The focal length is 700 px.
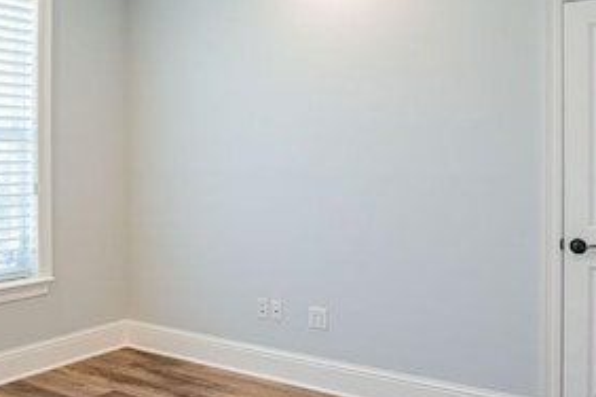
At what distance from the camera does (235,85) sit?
4.31 meters

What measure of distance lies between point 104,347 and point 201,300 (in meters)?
0.78

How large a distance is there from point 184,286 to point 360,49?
192 centimetres

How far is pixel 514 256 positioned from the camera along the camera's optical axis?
139 inches

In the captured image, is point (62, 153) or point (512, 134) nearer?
point (512, 134)

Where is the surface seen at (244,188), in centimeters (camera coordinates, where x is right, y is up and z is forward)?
(-34, 6, 433)

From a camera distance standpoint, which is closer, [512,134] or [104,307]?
[512,134]

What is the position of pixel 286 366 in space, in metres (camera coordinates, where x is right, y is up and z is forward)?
(-0.09, -0.97, 4.23)

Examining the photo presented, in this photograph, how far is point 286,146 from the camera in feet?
13.6

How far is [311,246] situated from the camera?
4.11 metres

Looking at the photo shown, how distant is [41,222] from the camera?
167 inches

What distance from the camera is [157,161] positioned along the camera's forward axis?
468 cm

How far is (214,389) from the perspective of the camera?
4.08 meters

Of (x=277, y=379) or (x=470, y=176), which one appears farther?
(x=277, y=379)

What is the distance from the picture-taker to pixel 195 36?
4441 millimetres

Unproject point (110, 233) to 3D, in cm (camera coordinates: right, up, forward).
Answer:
(-129, -24, 474)

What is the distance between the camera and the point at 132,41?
4.73 metres

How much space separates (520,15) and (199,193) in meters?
2.16

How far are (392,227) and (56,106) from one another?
2179mm

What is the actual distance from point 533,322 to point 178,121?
7.88ft

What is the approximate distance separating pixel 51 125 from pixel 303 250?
173 cm
